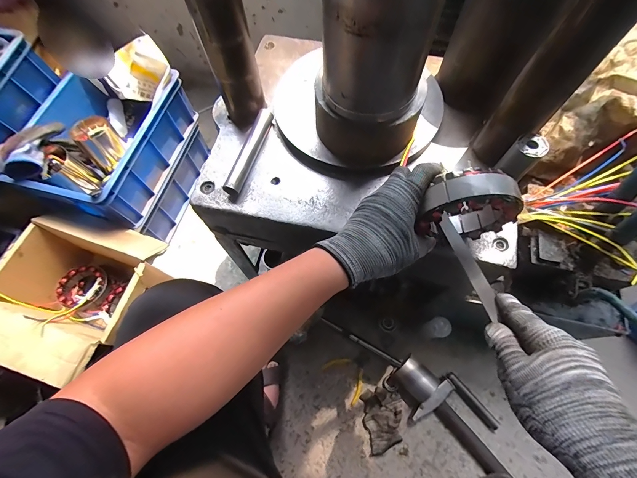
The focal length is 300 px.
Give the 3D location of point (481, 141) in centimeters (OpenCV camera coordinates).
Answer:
(24.1, -14.3, 44.9)

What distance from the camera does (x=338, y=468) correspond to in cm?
67.5

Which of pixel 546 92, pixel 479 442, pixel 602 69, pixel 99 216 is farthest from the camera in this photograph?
pixel 99 216

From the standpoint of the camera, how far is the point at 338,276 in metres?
0.313

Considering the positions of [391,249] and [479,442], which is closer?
[391,249]

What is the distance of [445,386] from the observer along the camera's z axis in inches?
27.74

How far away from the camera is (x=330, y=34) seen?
0.313m

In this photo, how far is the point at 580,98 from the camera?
1.706ft

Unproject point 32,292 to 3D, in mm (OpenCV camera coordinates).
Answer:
(-698, 130, 741)

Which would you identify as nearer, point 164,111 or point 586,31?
point 586,31

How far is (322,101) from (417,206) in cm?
18.7

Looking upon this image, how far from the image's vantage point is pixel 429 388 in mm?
670

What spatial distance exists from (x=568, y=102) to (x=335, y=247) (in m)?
0.528

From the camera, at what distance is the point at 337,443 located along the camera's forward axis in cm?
69.5

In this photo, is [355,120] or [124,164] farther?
[124,164]

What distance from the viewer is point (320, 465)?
67.5 centimetres

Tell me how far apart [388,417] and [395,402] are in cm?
3.8

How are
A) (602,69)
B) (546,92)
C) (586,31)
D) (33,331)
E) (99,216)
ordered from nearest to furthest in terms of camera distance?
(586,31), (546,92), (602,69), (33,331), (99,216)

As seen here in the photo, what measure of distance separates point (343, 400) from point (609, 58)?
83.5 cm

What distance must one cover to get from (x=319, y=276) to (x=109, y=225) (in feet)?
2.433

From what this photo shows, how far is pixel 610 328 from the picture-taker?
536 millimetres

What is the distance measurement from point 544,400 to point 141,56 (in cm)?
94.4

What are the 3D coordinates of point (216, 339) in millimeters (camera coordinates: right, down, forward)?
(-92, 90, 273)
